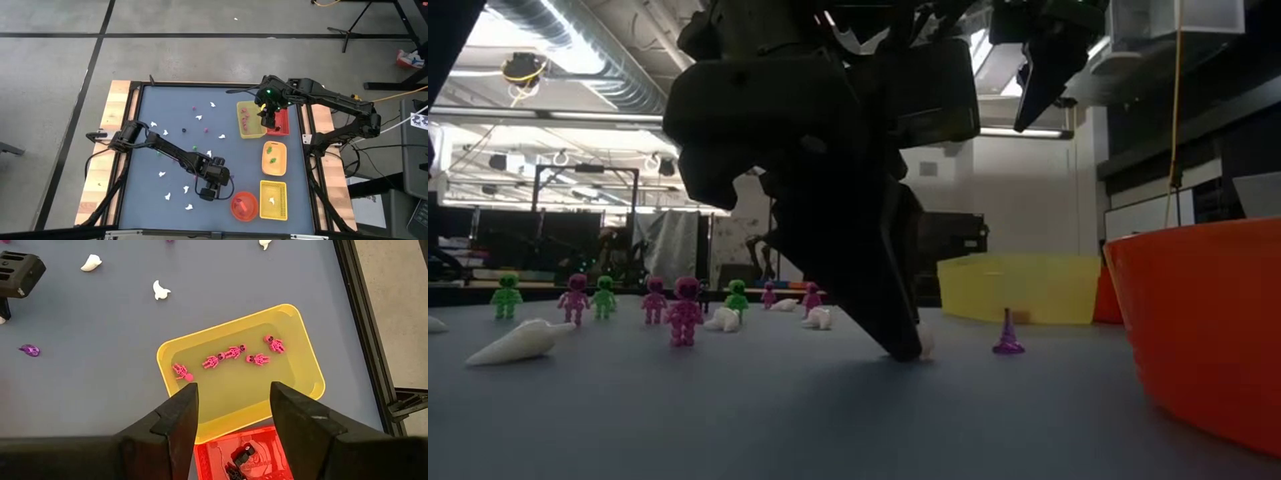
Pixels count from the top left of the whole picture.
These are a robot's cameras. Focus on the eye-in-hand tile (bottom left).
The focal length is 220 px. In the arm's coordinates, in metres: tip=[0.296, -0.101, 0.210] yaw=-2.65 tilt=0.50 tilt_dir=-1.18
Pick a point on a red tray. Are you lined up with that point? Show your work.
Red tray: pixel (277, 453)
Spot straight below the gripper: (212, 391)
Gap right in the image ≈ 0.098 m
Gap up in the image ≈ -0.092 m
Image right, in the arm's axes = (cos(yaw), sin(yaw)) = (cos(-2.65), sin(-2.65)) = (-0.882, -0.472)
Image up, in the arm's axes = (-sin(yaw), cos(yaw)) = (0.472, -0.882)
Move = gap right × image right + gap up × image up = 0.098 × (-0.882, -0.472) + (-0.092) × (0.472, -0.882) = (-0.130, 0.035) m
Target = tip + move = (0.296, -0.101) + (-0.130, 0.035) = (0.166, -0.066) m
Length of the move = √((-0.130)² + 0.035²) = 0.135 m
Lined up (within 0.02 m)? 0.135 ≥ 0.02, so no
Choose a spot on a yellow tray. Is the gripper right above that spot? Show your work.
Yellow tray: pixel (302, 354)
Spot straight below the gripper: (212, 391)
Gap right in the image ≈ 0.118 m
Gap up in the image ≈ 0.049 m
Image right, in the arm's axes = (cos(yaw), sin(yaw)) = (cos(-2.65), sin(-2.65)) = (-0.882, -0.472)
Image up, in the arm's axes = (-sin(yaw), cos(yaw)) = (0.472, -0.882)
Move = gap right × image right + gap up × image up = 0.118 × (-0.882, -0.472) + 0.049 × (0.472, -0.882) = (-0.081, -0.099) m
Target = tip + move = (0.296, -0.101) + (-0.081, -0.099) = (0.215, -0.200) m
Length of the move = √((-0.081)² + (-0.099)²) = 0.128 m
Lined up (within 0.02 m)? 0.128 ≥ 0.02, so no
